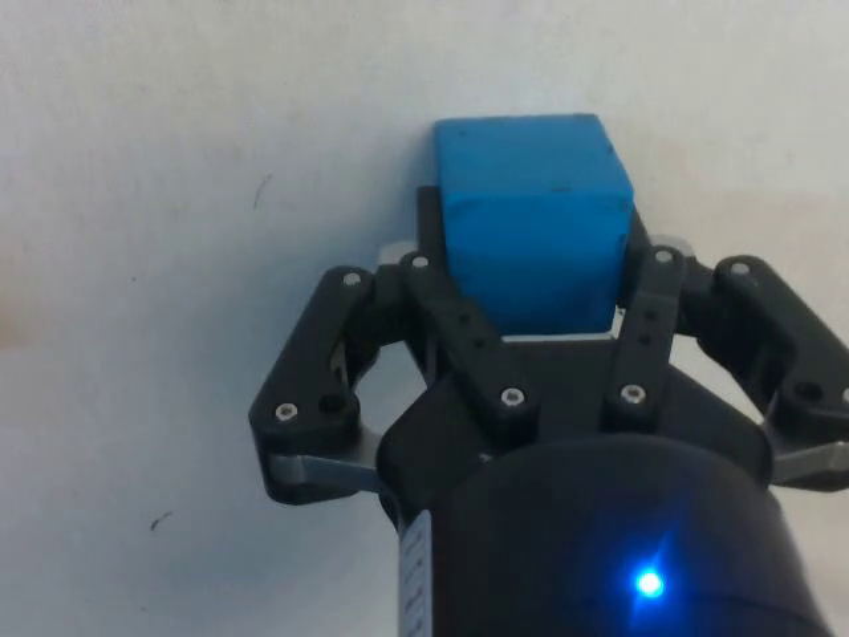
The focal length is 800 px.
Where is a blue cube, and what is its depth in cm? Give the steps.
Position in the image: (549, 255)
Edges: (445, 228), (629, 222)
Apparent size = √((629 − 445)² + (228 − 222)²) = 184 px
Actual size ≈ 4.6 cm
Depth = focal length × actual size ÷ apparent size = 800 × 4.6 ÷ 184 = 20.0 cm
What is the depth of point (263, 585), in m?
0.39
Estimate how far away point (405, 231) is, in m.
0.27
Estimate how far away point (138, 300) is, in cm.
28.3
